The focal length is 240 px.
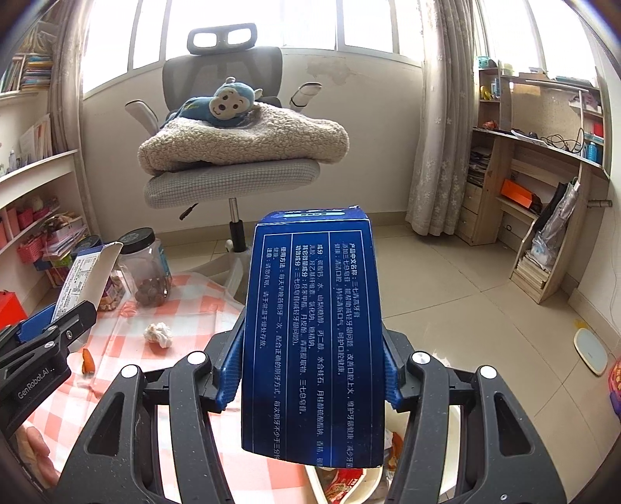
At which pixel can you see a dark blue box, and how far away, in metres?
[314,330], 0.091 metres

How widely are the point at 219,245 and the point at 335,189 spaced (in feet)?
2.412

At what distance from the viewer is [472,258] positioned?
112.4cm

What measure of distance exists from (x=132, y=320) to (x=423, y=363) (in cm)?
55.1

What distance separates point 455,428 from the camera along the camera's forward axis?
23.2 cm

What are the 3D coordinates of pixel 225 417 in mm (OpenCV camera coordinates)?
(-117, 225, 257)

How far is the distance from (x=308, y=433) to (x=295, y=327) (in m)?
0.045

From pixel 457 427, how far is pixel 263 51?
131.1 cm

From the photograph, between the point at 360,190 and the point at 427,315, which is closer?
the point at 427,315

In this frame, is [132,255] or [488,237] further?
[488,237]

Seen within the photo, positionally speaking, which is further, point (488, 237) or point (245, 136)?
point (488, 237)

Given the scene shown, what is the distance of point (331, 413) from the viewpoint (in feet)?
0.252

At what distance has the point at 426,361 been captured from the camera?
7.2 centimetres

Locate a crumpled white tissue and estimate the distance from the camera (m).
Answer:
[158,334], 0.344 m

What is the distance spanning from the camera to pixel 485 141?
40.63 inches

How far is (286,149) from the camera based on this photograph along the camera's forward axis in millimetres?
534

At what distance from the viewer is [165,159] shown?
465mm

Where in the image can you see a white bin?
[349, 485]

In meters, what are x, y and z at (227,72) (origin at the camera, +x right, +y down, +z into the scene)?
(-0.367, -0.800, 0.783)

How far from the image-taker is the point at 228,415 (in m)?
0.262
